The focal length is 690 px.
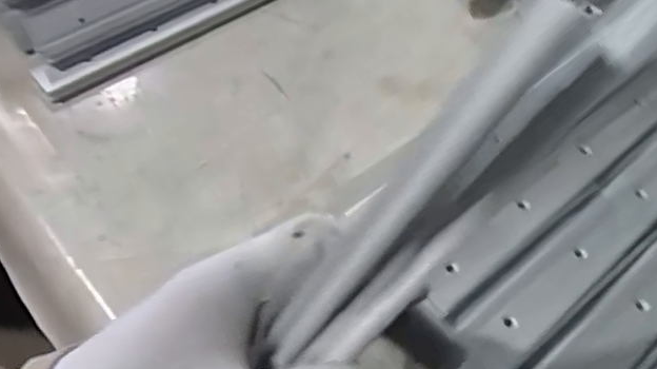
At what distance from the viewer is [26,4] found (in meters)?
0.50

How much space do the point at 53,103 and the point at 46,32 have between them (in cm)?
5.8

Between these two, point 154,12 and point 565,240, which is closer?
point 565,240

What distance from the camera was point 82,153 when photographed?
0.48m

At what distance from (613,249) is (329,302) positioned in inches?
8.16

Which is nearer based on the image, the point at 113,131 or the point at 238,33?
the point at 113,131

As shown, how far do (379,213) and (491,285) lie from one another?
0.16 metres

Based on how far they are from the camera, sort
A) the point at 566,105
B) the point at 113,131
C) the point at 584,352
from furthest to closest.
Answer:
the point at 113,131 > the point at 584,352 > the point at 566,105

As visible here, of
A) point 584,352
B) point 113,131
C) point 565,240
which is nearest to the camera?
point 584,352

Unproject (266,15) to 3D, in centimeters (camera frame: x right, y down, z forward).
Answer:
(-5.2, -14.2, 57.8)

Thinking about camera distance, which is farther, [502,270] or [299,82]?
[299,82]

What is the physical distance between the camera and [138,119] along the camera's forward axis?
505 millimetres

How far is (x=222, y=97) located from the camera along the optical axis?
52.0 centimetres

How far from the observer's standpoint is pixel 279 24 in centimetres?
57.1

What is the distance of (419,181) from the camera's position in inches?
7.96

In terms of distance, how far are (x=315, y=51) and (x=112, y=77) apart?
0.16 m

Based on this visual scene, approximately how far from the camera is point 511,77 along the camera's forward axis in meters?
0.19

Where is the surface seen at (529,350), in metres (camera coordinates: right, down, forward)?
(0.096, 0.079, 0.332)

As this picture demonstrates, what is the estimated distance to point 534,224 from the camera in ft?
1.22

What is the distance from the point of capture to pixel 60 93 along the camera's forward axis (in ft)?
1.63

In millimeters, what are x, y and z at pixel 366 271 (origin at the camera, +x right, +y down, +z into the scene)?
(12, 27, 219)

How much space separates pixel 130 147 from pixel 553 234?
0.28 meters

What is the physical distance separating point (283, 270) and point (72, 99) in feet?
1.10
